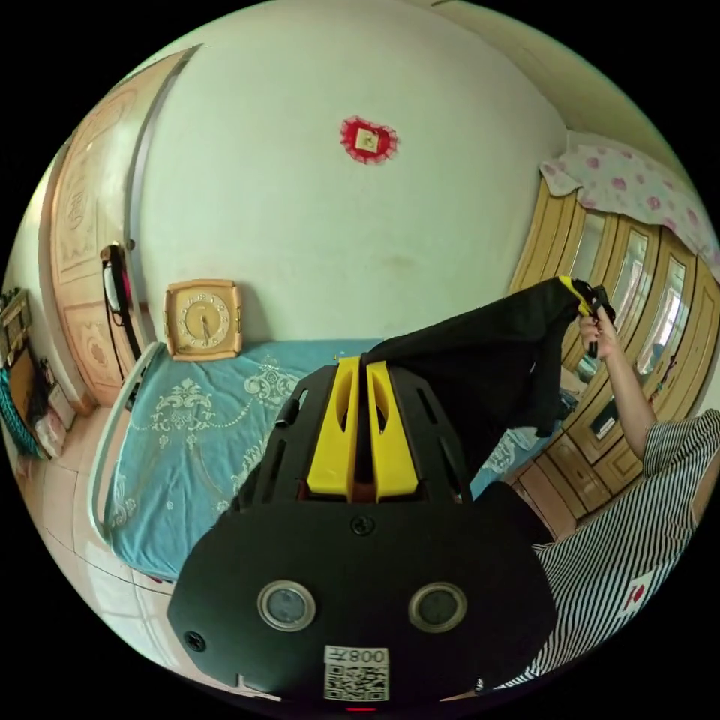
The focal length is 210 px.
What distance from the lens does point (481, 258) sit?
112.7 cm

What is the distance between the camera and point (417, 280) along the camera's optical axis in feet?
3.491

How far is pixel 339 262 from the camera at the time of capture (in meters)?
0.863

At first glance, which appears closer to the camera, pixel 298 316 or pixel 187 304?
pixel 187 304

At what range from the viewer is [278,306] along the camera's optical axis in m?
0.876

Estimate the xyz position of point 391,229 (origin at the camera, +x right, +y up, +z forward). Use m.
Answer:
(0.130, 0.626, 0.851)

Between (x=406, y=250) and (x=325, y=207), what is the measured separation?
443mm

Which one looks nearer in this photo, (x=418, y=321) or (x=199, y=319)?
(x=199, y=319)

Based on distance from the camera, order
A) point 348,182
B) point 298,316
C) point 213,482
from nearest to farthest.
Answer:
1. point 213,482
2. point 348,182
3. point 298,316

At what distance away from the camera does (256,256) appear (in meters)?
0.716

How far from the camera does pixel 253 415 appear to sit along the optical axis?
616 mm

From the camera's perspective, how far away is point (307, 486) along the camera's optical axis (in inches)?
2.45

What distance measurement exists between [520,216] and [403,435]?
1.815m

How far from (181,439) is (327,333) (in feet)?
2.599

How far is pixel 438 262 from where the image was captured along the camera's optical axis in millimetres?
1040

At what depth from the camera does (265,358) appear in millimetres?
847

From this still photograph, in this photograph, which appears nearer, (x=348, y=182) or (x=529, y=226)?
(x=348, y=182)

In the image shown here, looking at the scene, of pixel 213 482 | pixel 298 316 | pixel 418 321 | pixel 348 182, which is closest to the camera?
pixel 213 482

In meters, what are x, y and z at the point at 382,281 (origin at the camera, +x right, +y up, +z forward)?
(0.095, 0.418, 0.997)

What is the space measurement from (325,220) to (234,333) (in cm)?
59.7

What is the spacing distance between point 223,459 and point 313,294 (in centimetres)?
74.2

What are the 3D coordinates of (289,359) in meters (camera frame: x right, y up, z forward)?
(-0.318, 0.028, 0.878)

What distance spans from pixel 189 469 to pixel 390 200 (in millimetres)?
1221
